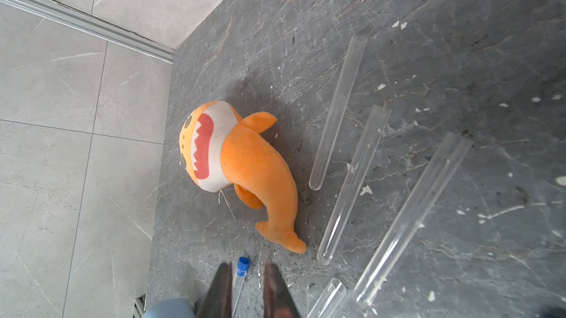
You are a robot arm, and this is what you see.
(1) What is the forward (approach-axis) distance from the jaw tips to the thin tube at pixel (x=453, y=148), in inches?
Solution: 3.3 in.
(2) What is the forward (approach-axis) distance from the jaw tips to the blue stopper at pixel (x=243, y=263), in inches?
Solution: 6.1 in.
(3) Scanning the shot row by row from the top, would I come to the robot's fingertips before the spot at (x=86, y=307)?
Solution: Yes.
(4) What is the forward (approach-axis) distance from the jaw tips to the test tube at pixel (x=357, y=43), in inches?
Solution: 7.5 in.
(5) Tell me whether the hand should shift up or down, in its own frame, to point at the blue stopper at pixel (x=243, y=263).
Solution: Down.
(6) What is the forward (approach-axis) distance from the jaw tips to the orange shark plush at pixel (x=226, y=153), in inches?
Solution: 7.1 in.
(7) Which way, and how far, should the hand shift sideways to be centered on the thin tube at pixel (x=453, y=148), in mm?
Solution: Right 141 mm.
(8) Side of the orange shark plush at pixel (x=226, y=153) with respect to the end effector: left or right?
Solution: Left.
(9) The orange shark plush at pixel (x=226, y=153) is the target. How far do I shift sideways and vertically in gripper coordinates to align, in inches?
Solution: Left 1.2 in, down 2.0 in.
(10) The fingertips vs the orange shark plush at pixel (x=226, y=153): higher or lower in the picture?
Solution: Lower.
